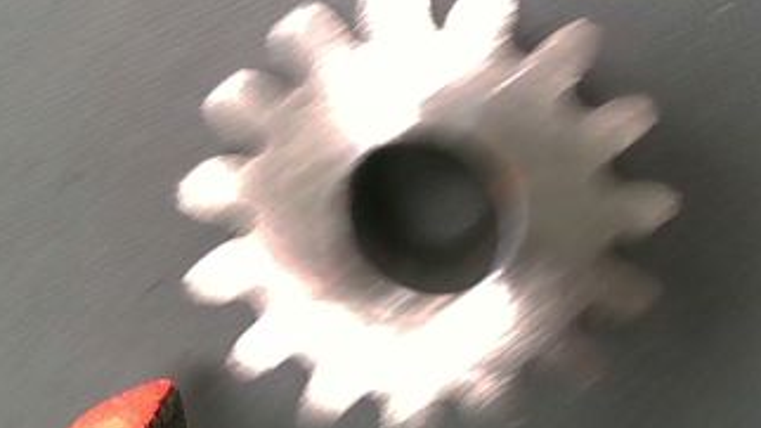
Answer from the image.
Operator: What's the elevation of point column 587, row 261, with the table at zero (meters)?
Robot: 0.023
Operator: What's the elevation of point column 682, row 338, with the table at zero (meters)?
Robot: 0.000
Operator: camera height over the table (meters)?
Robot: 0.102
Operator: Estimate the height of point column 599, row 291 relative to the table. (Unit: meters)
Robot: 0.023
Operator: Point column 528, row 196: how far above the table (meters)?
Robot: 0.023
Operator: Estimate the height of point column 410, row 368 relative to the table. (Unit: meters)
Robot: 0.023
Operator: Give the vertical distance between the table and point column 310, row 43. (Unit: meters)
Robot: 0.024
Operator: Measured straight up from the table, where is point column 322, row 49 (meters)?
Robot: 0.024
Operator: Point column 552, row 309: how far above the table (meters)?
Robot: 0.023
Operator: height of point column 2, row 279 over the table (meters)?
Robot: 0.000
